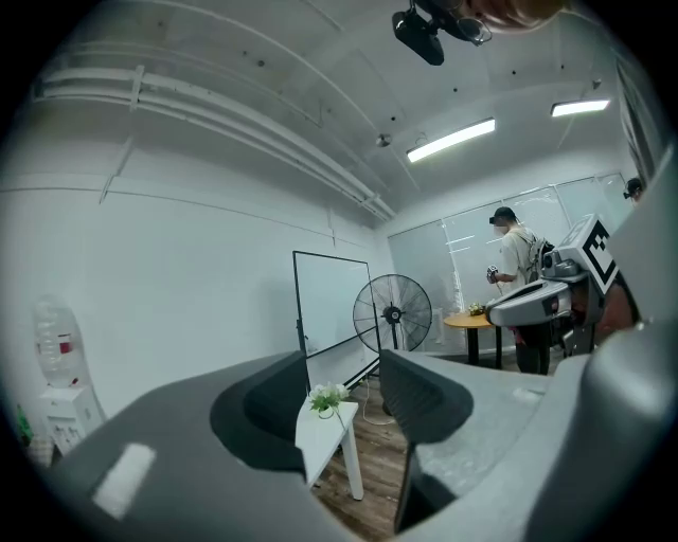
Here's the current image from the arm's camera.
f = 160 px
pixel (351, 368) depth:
185 cm
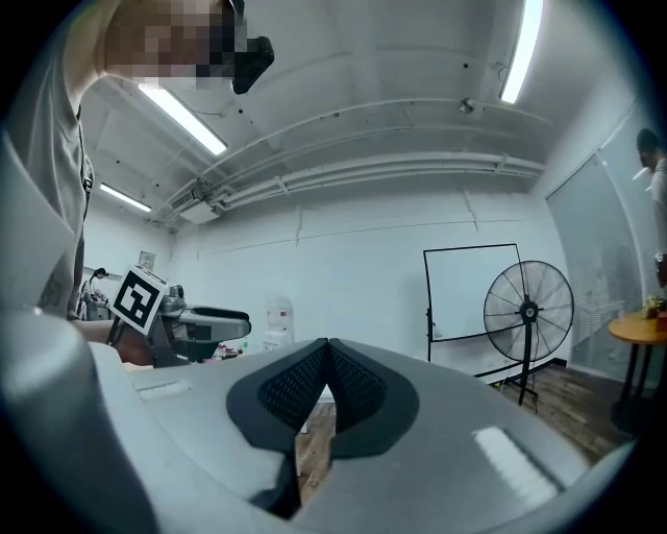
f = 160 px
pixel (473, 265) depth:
125 cm
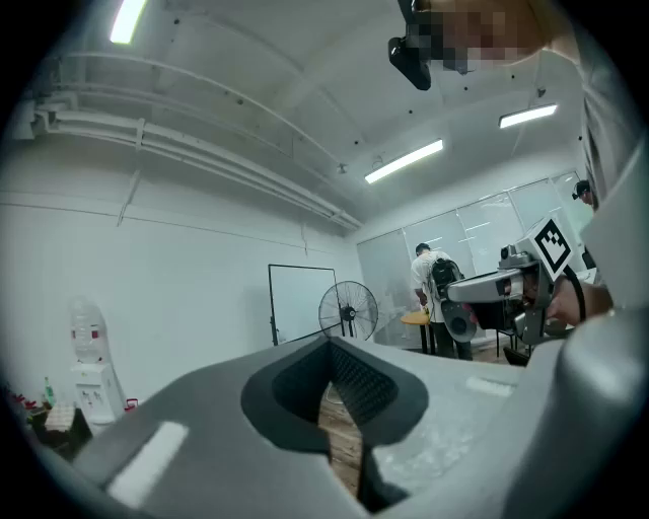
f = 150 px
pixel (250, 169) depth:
142 cm
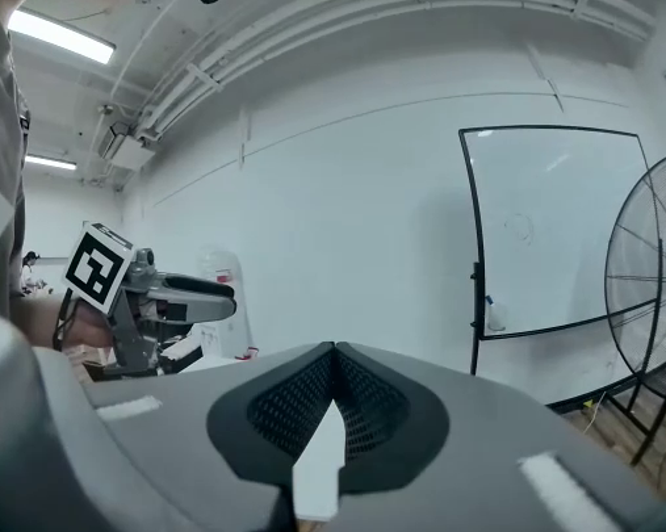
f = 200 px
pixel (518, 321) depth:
60 cm
